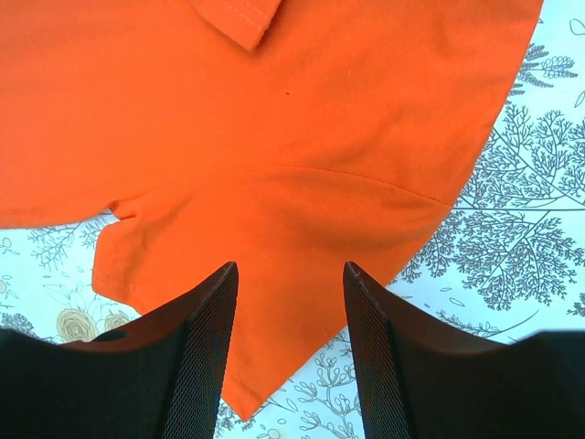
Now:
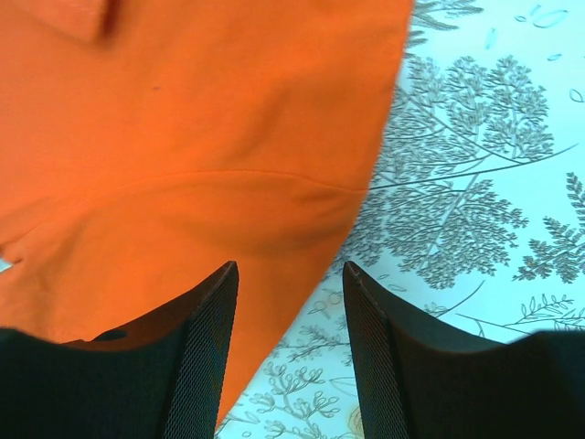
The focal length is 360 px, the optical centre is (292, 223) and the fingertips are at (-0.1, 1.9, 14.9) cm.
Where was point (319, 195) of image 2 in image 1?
[410, 203]
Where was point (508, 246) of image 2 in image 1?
[567, 281]
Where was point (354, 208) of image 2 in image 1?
[438, 220]
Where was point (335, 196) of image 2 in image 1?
[424, 206]
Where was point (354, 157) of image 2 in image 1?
[446, 177]
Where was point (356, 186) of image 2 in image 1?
[444, 200]
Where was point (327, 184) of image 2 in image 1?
[420, 195]
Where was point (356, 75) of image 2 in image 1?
[462, 110]
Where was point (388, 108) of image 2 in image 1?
[484, 141]
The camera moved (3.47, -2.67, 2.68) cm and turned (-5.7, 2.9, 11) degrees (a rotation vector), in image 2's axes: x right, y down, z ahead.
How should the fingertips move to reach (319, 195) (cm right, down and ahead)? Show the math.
Match in image 1: (410, 203)
Lens distortion: small
Without the rotation = (410, 203) rotated by (5.7, -2.9, -11) degrees = (382, 147)
Disparity in x = 382 - 319 = 63 px
Pixels from centre = 382 - 292 = 90 px
Depth = (focal length × move right - pixels from centre × move ahead) / disparity = (360 × 3.47 - 90 × 2.68) / 63 = (1249.2 - 241.2) / 63 = 1008 / 63 = 16.0 cm
Right of the camera = (x - centre x) × depth / focal length = (319 - 292) × 16.0 / 360 = 1.2 cm
Down from the camera = (y - centre y) × depth / focal length = (195 - 223) × 16.0 / 360 = -1.2 cm
Offset = (right, down, depth) - fingertips = (1.2, -1.2, 16.0) - (-0.1, 1.9, 14.9) = (1.3, -3.1, 1.1) cm
Would the fingertips close on that exact spot? no
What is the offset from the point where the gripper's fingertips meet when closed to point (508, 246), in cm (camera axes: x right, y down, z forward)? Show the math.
Match in image 1: (567, 281)
Lens distortion: small
Without the rotation = (567, 281) rotated by (5.7, -2.9, -11) degrees = (541, 194)
Disparity in y = 194 - 246 = -52 px
Pixels from centre = 194 - 223 = -29 px
Depth = (focal length × move down - pixels from centre × move ahead) / disparity = (360 × (-2.67) - (-29) × 2.68) / (-52) = (-961.2 - (-77.72)) / (-52) = -883.48 / (-52) = 17.0 cm
Right of the camera = (x - centre x) × depth / focal length = (508 - 292) × 17.0 / 360 = 10.2 cm
Down from the camera = (y - centre y) × depth / focal length = (246 - 223) × 17.0 / 360 = 1.1 cm
Offset = (right, down, depth) - fingertips = (10.2, 1.1, 17.0) - (-0.1, 1.9, 14.9) = (10.3, -0.8, 2.1) cm
Would the fingertips close on that exact spot? no
